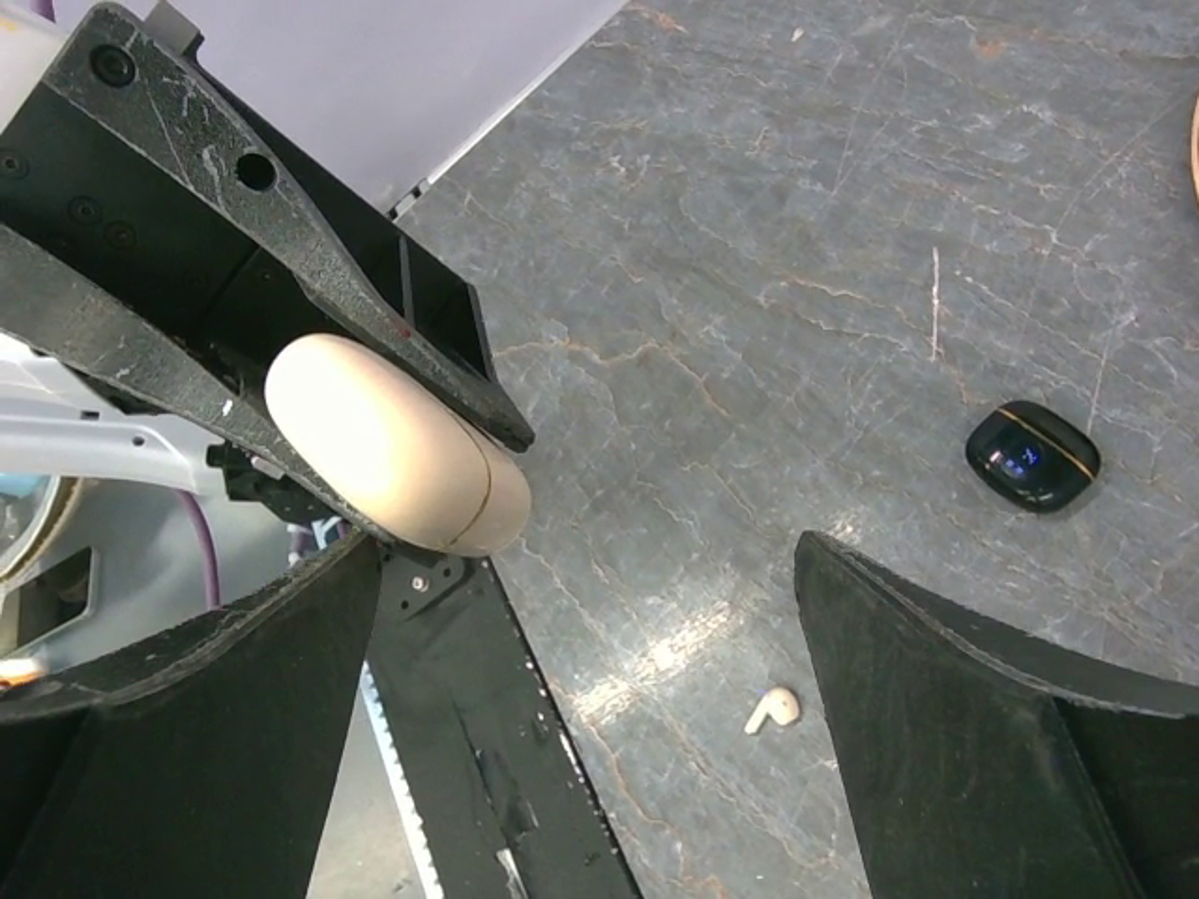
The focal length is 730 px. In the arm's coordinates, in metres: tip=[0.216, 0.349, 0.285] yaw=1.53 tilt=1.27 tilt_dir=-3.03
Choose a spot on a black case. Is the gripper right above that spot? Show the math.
Black case: at (1031, 456)
Going straight down, the gripper lands at: (826, 661)
Error right in the image ≈ 0.109 m
Error up in the image ≈ 0.086 m
Image right, in the arm's axes = (cos(yaw), sin(yaw)) = (cos(1.53), sin(1.53)) = (0.041, 0.999)
Image up, in the arm's axes = (-sin(yaw), cos(yaw)) = (-0.999, 0.041)
Move = error right × image right + error up × image up = 0.109 × (0.041, 0.999) + 0.086 × (-0.999, 0.041) = (-0.081, 0.112) m
Target = tip + move = (0.216, 0.349) + (-0.081, 0.112) = (0.135, 0.461) m
Length of the move = √((-0.081)² + 0.112²) = 0.138 m
Lined up (within 0.02 m)? 0.138 ≥ 0.02, so no
